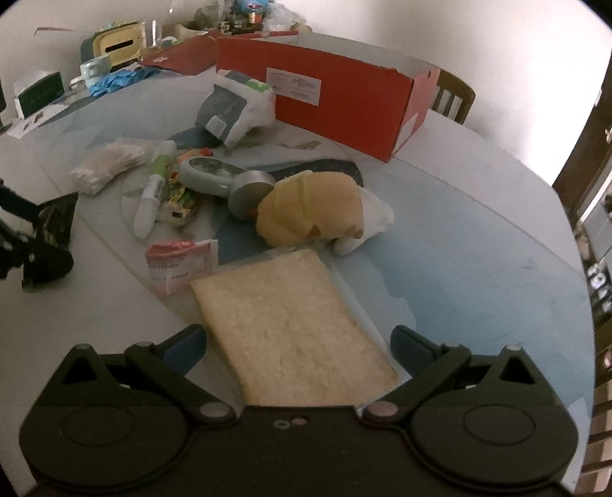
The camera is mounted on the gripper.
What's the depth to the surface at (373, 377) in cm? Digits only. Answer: 11.8
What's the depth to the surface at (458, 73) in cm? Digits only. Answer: 83.4
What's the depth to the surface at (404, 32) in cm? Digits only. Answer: 83.4
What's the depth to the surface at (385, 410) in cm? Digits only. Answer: 5.5
